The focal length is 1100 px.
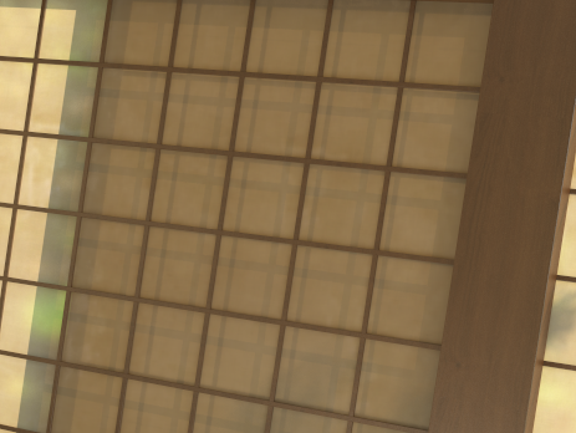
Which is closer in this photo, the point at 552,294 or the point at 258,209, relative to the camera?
the point at 552,294

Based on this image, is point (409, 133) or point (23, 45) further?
point (23, 45)

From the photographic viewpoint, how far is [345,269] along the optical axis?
333 cm

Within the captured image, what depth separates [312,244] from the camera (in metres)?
3.36

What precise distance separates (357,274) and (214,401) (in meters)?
0.60

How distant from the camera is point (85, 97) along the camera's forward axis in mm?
3689

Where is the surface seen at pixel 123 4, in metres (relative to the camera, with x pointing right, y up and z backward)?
(-0.54, 0.70, -3.68)

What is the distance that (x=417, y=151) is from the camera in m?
3.29

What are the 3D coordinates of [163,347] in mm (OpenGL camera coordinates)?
(-398, -419, -3495)

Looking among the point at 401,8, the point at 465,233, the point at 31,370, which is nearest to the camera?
the point at 465,233

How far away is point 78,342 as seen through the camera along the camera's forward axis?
11.8 ft

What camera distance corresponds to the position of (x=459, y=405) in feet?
10.1

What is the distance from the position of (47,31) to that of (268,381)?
1.42 m

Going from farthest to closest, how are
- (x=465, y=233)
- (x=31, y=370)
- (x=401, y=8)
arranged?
1. (x=31, y=370)
2. (x=401, y=8)
3. (x=465, y=233)

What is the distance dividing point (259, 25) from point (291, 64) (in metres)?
0.17

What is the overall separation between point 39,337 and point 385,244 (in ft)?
4.01

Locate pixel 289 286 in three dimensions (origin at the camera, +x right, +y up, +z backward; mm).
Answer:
(3, -215, -3372)

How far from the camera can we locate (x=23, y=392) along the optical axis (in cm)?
365

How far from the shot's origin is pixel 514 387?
3.03 m

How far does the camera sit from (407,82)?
3.32 metres

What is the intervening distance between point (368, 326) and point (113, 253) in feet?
2.93

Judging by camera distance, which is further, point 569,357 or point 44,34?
point 44,34

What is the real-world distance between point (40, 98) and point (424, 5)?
1.32m
